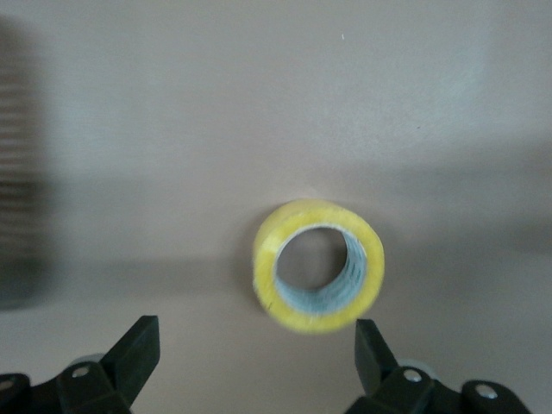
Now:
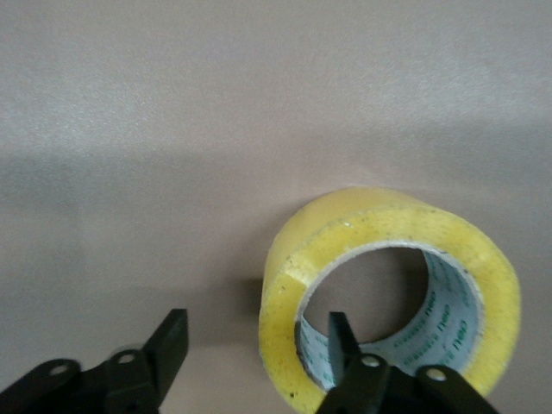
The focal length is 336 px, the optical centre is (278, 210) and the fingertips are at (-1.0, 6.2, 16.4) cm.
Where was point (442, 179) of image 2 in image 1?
[354, 196]
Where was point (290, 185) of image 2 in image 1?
[270, 195]
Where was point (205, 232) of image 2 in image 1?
[221, 221]
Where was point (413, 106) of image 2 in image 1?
[339, 156]
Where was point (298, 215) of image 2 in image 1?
[276, 211]
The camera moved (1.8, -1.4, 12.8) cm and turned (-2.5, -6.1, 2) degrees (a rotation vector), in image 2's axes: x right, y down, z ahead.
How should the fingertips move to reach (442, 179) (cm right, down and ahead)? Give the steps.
Same point in image 1: (354, 196)
Lens distortion: small
Without the rotation = (354, 196) rotated by (2.5, 6.1, -2) degrees = (392, 177)
Parallax in x = 392 - 442 = -50 px
Pixels from centre = 392 - 278 = 114 px
Depth = (focal length * move right - pixels from centre * move ahead) / parallax = (336 * 1.8 - 114 * 12.8) / (-50) = (604.8 - 1459.2) / (-50) = -854.4 / (-50) = 17.1 cm
Right of the camera = (x - centre x) * depth / focal length = (442 - 278) * 17.1 / 336 = 8.3 cm
Down from the camera = (y - centre y) * depth / focal length = (179 - 210) * 17.1 / 336 = -1.6 cm
From the fingertips = (right, down, depth) - fingertips = (8.3, -1.6, 17.1) - (-1.0, 6.2, 16.4) = (9.3, -7.8, 0.7) cm
If I closed now, would that point be between the fingertips? no
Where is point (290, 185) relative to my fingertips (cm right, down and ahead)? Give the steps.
Same point in image 1: (270, 195)
Lens distortion: small
Without the rotation = (270, 195) rotated by (2.5, 6.1, -2) degrees = (305, 180)
Parallax in x = 305 - 290 = 15 px
Pixels from centre = 305 - 278 = 27 px
Depth = (focal length * move right - pixels from centre * move ahead) / parallax = (336 * 1.8 - 27 * 12.8) / 15 = (604.8 - 345.6) / 15 = 259.2 / 15 = 17.3 cm
Right of the camera = (x - centre x) * depth / focal length = (290 - 278) * 17.3 / 336 = 0.6 cm
Down from the camera = (y - centre y) * depth / focal length = (185 - 210) * 17.3 / 336 = -1.3 cm
From the fingertips = (right, down, depth) - fingertips = (0.6, -1.3, 17.3) - (-1.0, 6.2, 16.4) = (1.6, -7.5, 0.9) cm
If I closed now, would that point be between the fingertips? no
